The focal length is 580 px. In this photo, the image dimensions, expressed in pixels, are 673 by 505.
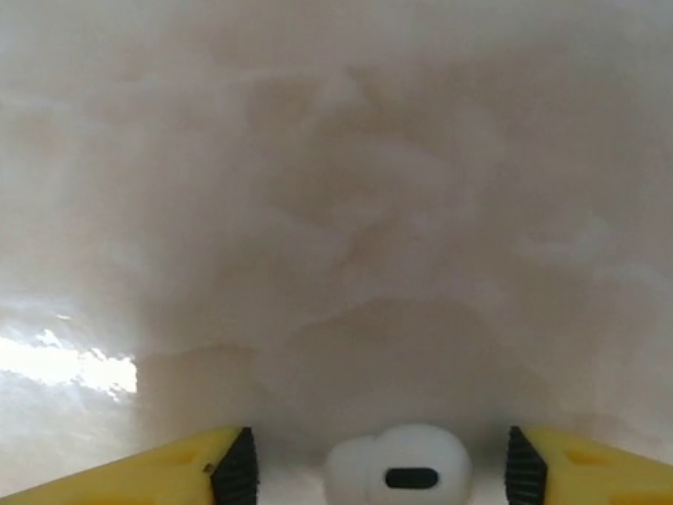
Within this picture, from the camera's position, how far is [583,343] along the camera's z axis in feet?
0.29

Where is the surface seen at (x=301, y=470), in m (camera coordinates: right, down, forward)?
(-0.006, 0.035, 0.095)

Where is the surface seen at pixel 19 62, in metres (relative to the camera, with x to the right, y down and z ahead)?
(-0.042, -0.025, 0.079)

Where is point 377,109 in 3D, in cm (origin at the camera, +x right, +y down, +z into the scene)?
(0.6, -1.9, 7.8)

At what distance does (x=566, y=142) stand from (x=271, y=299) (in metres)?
0.05

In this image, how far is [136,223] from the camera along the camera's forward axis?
0.277ft

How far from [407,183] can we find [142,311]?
0.143 feet

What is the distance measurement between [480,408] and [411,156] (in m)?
0.04

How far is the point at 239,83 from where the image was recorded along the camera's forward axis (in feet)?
0.26

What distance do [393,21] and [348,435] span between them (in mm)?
63

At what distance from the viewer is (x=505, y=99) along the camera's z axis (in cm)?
7.7

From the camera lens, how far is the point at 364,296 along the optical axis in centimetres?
8.6

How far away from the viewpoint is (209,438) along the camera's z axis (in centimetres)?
8.7

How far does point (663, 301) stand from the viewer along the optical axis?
85 millimetres

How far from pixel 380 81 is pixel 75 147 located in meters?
0.04

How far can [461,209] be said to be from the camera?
8.2 cm

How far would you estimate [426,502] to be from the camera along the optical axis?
0.267 ft
